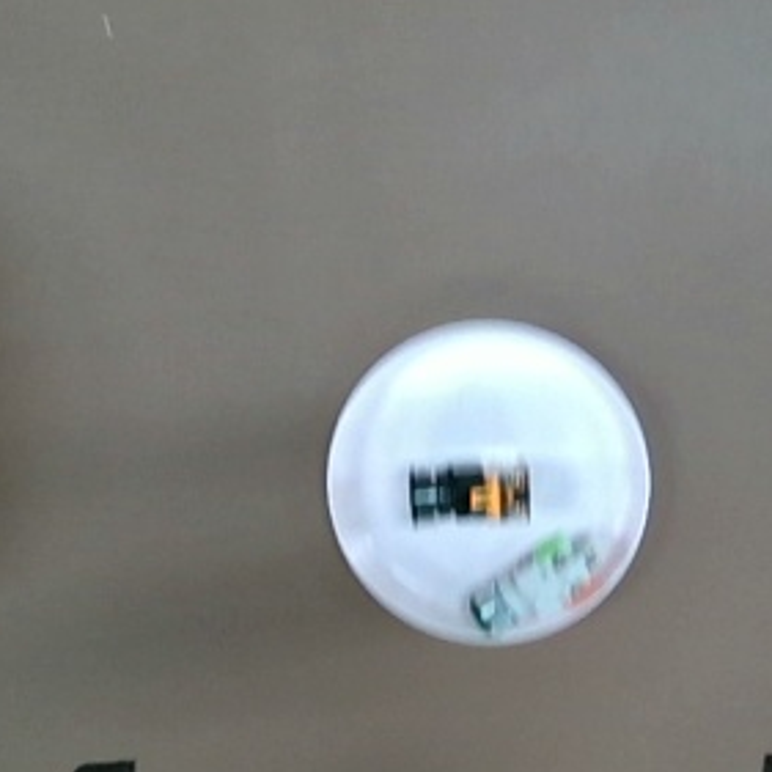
The pink plate appears at a camera distance of 619mm.
Edge to edge, the pink plate spans 186mm.
The distance from the camera to the orange switch is 625mm.
